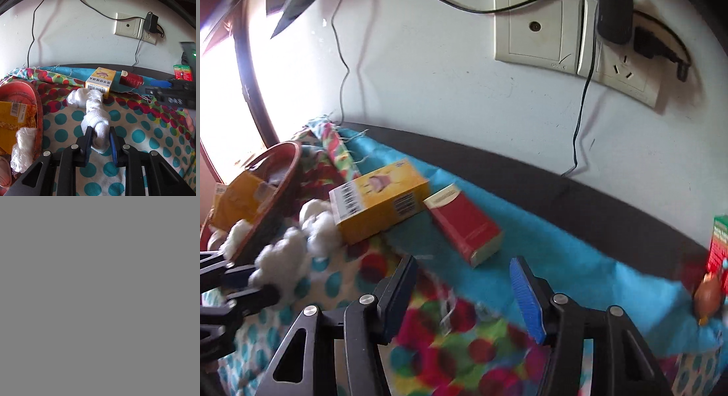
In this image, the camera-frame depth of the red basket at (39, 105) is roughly 13.3 centimeters.
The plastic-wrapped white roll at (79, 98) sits 16.0 centimeters from the camera.
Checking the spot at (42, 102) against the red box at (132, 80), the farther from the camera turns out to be the red box at (132, 80).
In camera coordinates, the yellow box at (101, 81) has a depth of 18.8 centimeters.
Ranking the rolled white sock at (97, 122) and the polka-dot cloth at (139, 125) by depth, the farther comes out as the polka-dot cloth.
